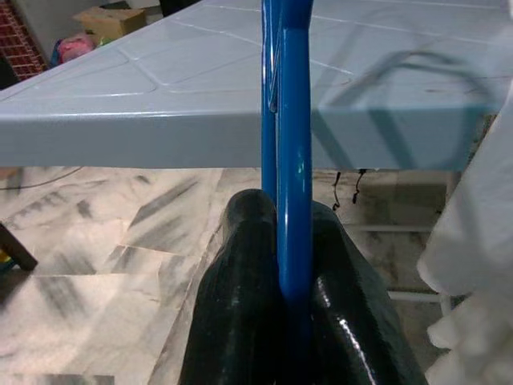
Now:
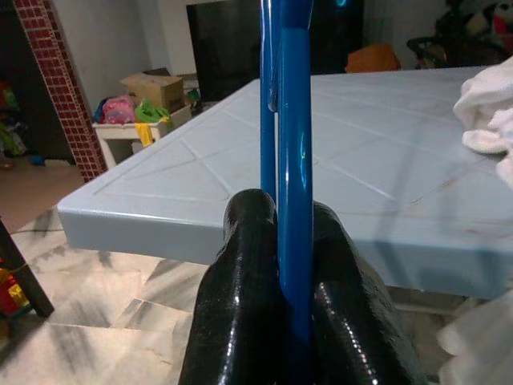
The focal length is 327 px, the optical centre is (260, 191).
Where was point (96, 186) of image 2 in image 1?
[2, 96]
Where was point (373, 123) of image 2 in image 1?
[337, 10]
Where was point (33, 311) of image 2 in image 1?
[16, 266]
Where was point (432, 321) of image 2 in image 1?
[410, 240]
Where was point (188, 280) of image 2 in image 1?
[171, 222]
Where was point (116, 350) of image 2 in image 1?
[104, 294]
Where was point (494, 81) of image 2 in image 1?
out of view
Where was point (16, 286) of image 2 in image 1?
out of view
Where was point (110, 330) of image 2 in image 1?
[96, 276]
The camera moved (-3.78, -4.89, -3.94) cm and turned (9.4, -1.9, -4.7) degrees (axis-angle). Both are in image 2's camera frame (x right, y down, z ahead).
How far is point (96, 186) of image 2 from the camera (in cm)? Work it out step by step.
In image 1: (2, 96)
Lens distortion: small
With the camera's turn undone = (2, 96) rotated by (-9.4, 1.9, 4.7) degrees = (34, 135)
Disparity in x = 34 − 96 = -62 px
Pixels from centre = 34 − 260 = -226 px
Depth = (focal length × move right − pixels from centre × move ahead) ÷ disparity = (327 × (-3.78) − (-226) × (-3.94)) ÷ (-62) = (-1236.06 − 890.44) ÷ (-62) = -2126.5 ÷ (-62) = 34.3 cm
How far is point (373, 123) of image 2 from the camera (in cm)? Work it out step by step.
In image 1: (337, 10)
Lens distortion: small
With the camera's turn undone = (337, 10) rotated by (-9.4, 1.9, 4.7) degrees = (354, 80)
Disparity in y = 80 − 123 = -43 px
Pixels from centre = 80 − 191 = -111 px
Depth = (focal length × move down − pixels from centre × move ahead) ÷ disparity = (327 × (-4.89) − (-111) × (-3.94)) ÷ (-43) = (-1599.03 − 437.34) ÷ (-43) = -2036.37 ÷ (-43) = 47.4 cm
